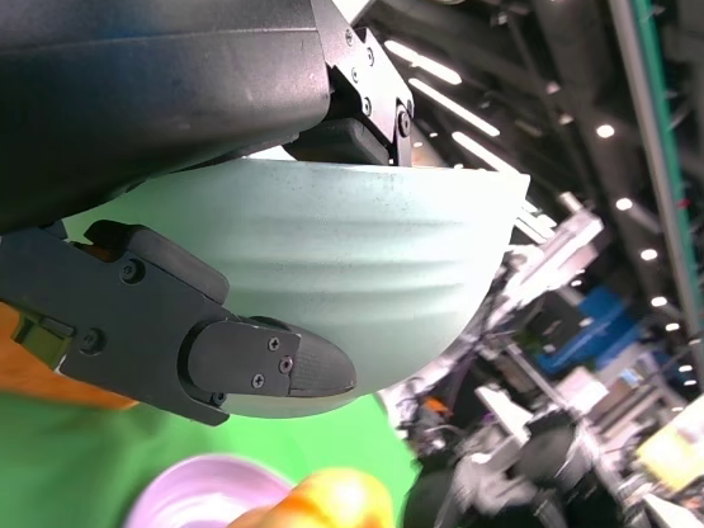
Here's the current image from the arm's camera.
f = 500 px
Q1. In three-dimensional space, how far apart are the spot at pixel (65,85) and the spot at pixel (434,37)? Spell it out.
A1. six hundred one centimetres

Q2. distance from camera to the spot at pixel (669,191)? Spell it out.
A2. four hundred eighty-one centimetres

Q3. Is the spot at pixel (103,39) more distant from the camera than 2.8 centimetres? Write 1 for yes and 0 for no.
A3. 1

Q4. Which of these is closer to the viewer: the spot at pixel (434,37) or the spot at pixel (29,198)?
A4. the spot at pixel (29,198)

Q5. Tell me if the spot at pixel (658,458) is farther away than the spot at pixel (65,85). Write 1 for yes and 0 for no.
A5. 1

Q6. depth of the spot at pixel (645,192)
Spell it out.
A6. five hundred fifty centimetres

